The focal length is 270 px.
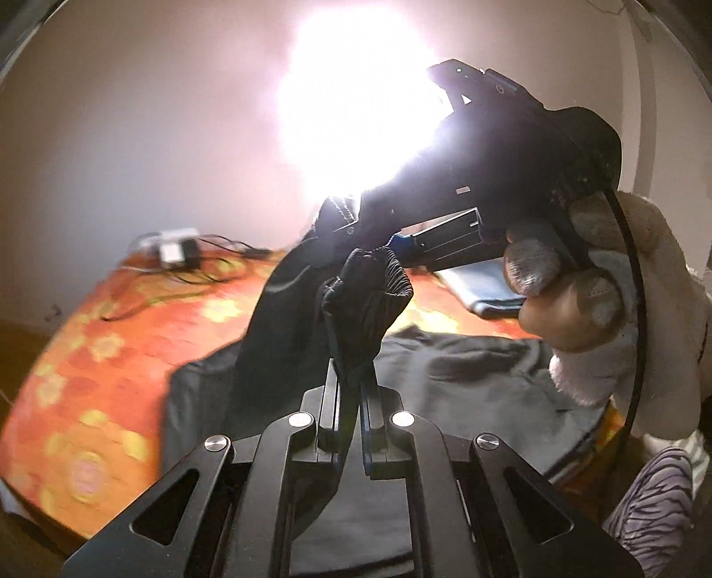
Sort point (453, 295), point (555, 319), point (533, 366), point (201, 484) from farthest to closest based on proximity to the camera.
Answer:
point (453, 295)
point (533, 366)
point (555, 319)
point (201, 484)

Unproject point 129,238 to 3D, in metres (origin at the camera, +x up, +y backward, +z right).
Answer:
(0.140, -0.502, -0.565)

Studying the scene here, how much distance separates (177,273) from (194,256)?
0.167 feet

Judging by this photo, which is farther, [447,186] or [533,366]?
[533,366]

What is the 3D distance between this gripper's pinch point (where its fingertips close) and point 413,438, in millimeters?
66

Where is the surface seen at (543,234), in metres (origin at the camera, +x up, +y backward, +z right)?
(0.020, -0.076, 0.065)

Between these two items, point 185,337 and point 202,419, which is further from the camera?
point 185,337

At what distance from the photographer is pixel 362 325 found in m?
0.104

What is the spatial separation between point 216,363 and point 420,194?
298 mm

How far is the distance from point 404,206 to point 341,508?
0.751ft

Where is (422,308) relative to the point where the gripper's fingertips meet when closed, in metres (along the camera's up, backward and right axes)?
(0.006, -0.411, 0.137)

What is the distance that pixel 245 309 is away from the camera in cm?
42.5

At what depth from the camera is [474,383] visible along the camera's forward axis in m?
0.329

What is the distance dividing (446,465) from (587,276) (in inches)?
2.82

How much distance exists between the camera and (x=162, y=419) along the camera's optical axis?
21.3 cm

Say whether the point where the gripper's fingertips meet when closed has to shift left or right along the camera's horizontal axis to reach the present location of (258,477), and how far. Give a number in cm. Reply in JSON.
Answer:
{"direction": "left", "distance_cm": 2.3}

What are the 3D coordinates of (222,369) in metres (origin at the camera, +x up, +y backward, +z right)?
(-0.089, -0.287, -0.156)

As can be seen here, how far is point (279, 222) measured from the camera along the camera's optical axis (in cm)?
61.6

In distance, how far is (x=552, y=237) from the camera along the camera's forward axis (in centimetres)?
7.4

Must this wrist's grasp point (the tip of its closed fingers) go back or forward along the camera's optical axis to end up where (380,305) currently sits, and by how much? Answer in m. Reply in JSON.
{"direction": "back", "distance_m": 0.027}

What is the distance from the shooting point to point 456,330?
1.610ft

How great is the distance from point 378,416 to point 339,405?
0.58 inches

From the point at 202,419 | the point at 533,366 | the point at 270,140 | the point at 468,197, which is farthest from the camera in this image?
the point at 270,140

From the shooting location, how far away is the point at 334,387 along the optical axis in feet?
0.312

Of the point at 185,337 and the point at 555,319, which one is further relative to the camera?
the point at 185,337

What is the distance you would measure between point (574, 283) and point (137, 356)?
16.67 inches

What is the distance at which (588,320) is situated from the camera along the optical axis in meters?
0.062
